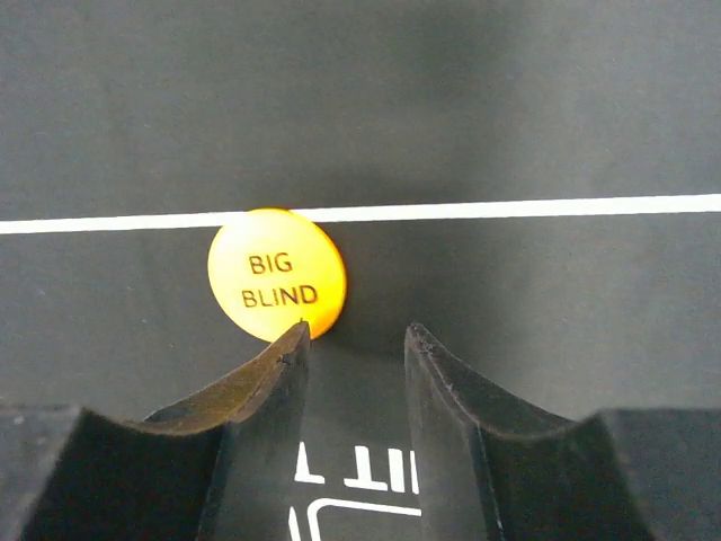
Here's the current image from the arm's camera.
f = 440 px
To grasp the yellow button, the jaws have to slide left.
